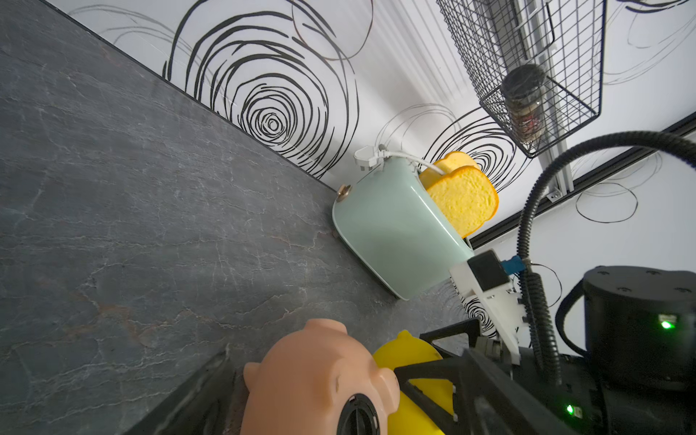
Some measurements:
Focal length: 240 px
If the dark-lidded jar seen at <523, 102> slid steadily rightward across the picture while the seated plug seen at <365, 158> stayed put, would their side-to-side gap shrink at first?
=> no
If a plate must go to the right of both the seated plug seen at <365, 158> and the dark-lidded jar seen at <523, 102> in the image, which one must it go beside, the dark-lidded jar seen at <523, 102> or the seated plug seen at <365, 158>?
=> the dark-lidded jar
